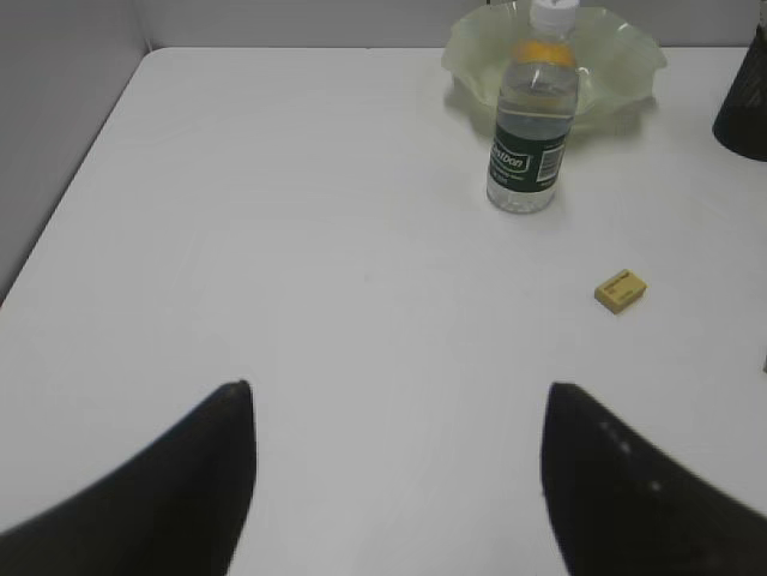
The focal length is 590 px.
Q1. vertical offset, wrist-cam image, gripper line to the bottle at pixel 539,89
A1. up: 3.9cm

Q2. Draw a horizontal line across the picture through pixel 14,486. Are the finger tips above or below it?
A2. above

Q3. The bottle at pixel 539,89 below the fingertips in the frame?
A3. no

